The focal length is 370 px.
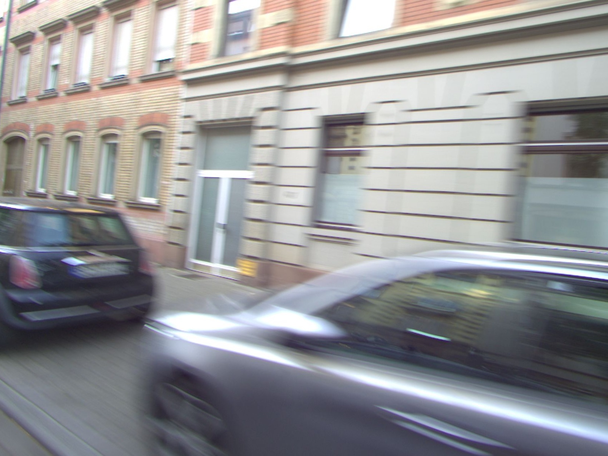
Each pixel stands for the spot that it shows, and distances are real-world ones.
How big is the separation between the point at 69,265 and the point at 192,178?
548cm

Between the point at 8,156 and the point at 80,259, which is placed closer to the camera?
the point at 80,259

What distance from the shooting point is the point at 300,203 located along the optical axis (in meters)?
7.38

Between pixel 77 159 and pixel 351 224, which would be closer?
pixel 351 224

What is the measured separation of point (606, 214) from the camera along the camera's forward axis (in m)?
4.88

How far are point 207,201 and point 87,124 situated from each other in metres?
5.87

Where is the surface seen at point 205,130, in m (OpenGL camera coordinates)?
(-2.35, 2.26, -9.29)

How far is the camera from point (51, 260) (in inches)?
148

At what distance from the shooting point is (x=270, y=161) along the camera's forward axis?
25.3 ft

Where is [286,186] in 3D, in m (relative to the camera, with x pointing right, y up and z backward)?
(-0.34, 0.80, -7.62)

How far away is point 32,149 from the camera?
1421 cm

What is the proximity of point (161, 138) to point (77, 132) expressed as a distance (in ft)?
13.4

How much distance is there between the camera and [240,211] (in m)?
8.42

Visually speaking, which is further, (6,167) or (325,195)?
(6,167)

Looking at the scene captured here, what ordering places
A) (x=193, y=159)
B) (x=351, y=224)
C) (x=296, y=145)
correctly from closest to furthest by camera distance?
1. (x=351, y=224)
2. (x=296, y=145)
3. (x=193, y=159)

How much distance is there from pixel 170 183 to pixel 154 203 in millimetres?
1045

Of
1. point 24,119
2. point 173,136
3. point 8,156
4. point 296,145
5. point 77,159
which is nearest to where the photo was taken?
point 296,145

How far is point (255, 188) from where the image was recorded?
7.84m

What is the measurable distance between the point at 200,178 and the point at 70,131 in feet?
21.1

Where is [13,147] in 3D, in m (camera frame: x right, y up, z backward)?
(-11.43, 3.04, -15.65)

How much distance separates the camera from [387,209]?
6.32 meters

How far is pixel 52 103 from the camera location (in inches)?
536

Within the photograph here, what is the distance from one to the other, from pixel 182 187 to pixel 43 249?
5397 mm
